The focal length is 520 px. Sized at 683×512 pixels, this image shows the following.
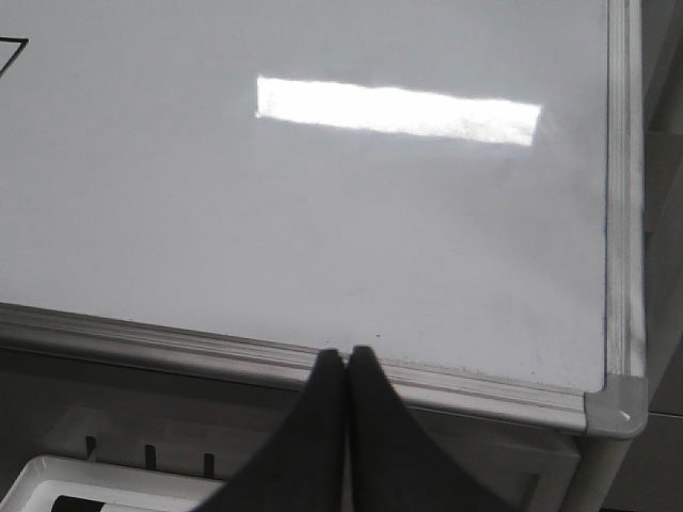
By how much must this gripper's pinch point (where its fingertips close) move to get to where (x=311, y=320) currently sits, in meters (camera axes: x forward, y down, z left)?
(0.154, 0.007, 0.019)

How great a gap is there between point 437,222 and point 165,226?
147mm

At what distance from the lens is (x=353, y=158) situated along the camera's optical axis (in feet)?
0.965

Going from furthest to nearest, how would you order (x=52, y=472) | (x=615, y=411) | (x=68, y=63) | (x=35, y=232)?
1. (x=52, y=472)
2. (x=68, y=63)
3. (x=35, y=232)
4. (x=615, y=411)

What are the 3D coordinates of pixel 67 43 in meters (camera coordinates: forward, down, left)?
(0.308, -0.118, 0.162)

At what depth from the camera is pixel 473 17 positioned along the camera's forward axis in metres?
0.319

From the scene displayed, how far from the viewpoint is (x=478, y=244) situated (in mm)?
283

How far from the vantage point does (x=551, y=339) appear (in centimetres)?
26.9

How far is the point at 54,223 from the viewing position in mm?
282

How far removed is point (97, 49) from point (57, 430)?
9.48 inches

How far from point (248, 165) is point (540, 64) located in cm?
18.2

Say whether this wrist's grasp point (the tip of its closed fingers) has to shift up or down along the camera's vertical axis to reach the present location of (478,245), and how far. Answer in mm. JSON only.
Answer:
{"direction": "up", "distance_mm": 31}

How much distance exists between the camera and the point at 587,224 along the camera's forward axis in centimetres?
28.7

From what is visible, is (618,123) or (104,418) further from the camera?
(104,418)

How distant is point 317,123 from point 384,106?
0.040 metres

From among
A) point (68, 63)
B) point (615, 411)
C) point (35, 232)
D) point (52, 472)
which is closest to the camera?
point (615, 411)

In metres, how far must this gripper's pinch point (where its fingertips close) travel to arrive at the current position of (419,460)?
0.047

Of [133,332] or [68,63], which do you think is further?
[68,63]

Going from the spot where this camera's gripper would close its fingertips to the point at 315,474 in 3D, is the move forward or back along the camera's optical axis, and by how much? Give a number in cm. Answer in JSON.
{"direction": "back", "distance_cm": 4.8}

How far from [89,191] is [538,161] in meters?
0.249

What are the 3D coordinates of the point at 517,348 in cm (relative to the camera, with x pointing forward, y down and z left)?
(26.8, 5.3, -8.7)

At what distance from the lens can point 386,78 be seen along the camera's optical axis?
30.7cm

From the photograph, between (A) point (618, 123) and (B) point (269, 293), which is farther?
(A) point (618, 123)

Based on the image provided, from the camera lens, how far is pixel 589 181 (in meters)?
0.293

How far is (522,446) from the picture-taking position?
0.274 m

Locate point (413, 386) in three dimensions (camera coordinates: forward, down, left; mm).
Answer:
(259, 70, -33)

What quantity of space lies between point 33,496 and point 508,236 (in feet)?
1.150
